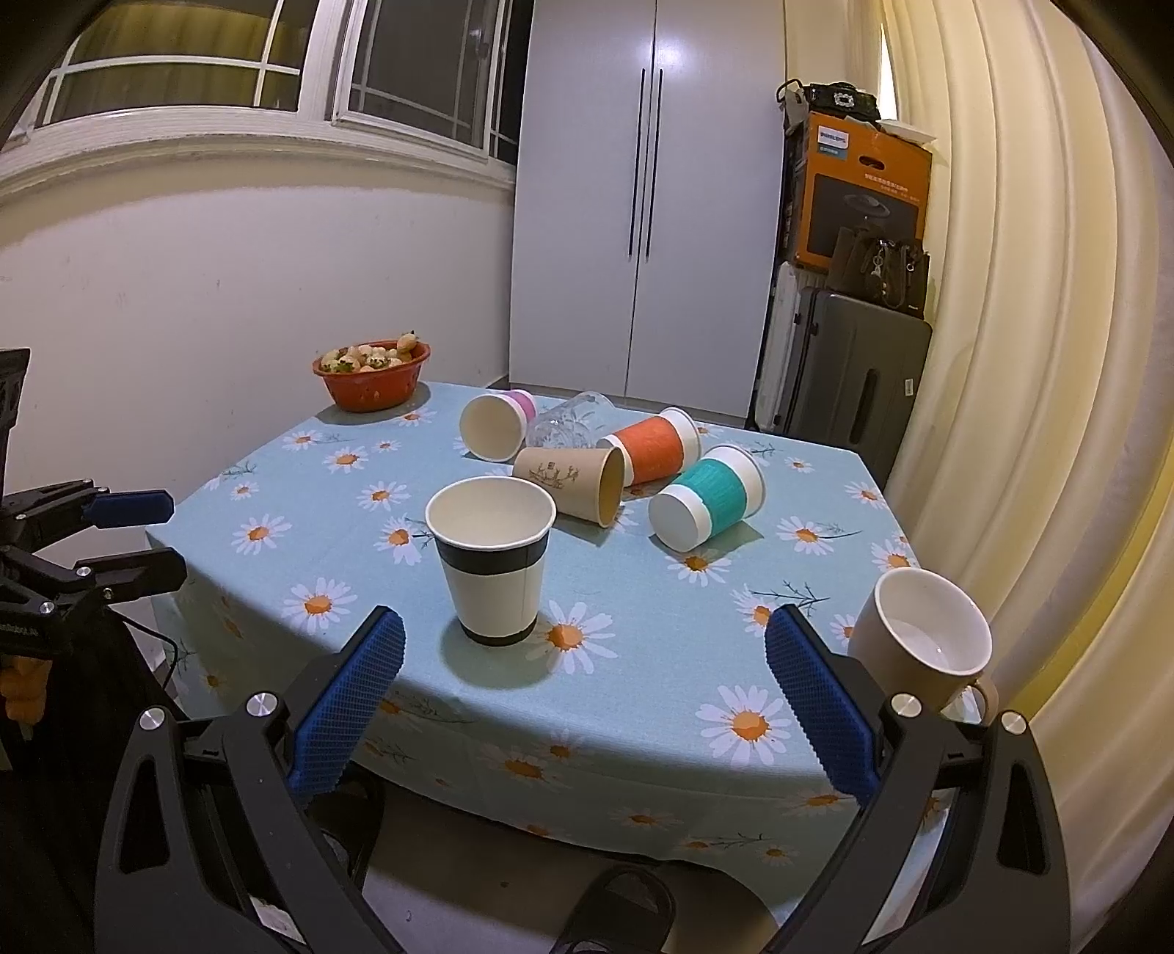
- For an observer opposite the camera and looking at it, does the teal-banded cup @ (719, 492) appear to the right of the black-and-white paper cup @ (491, 525)?
- No
- If a horizontal line sweeps down the photo from its top edge, which would it touch first, the beige mug @ (919, 634) or the brown paper cup @ (585, 481)?
- The brown paper cup
- Would a robot be mistaken if it reported that the beige mug @ (919, 634) appears right of the teal-banded cup @ (719, 492) in the camera image?
- No
- Should I advise someone starting from the black-and-white paper cup @ (491, 525) to search to the left in the image for the beige mug @ (919, 634)?
- No
- Suppose we store range-from-camera for the teal-banded cup @ (719, 492) and the beige mug @ (919, 634). Which gets the minimum of the two ranges, the teal-banded cup @ (719, 492) or the beige mug @ (919, 634)?
- The beige mug
- If the gripper always grabs whichever remaining object is closest to the camera, would it grab the teal-banded cup @ (719, 492) earlier than the beige mug @ (919, 634)?
- No
